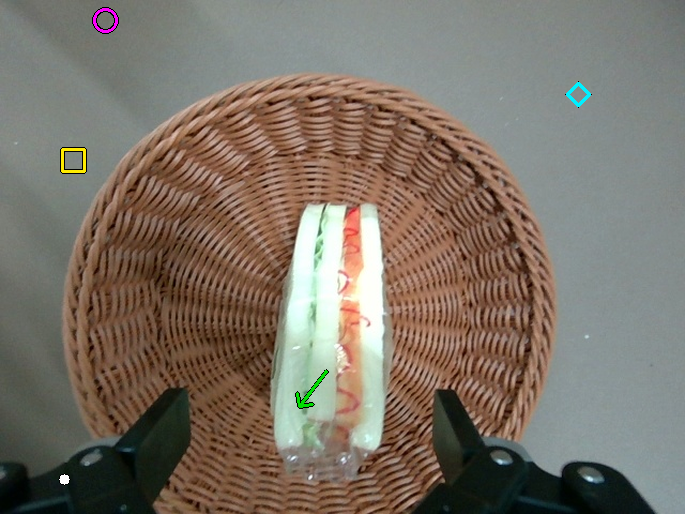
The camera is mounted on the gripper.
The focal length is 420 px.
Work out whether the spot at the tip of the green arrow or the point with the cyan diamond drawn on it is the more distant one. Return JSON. {"estimate": "point with the cyan diamond drawn on it"}
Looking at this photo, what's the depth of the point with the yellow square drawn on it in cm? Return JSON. {"estimate_cm": 27.9}
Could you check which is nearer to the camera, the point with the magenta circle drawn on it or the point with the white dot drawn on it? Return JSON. {"estimate": "point with the white dot drawn on it"}
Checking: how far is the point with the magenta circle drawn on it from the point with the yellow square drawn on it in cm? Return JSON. {"estimate_cm": 9.5}
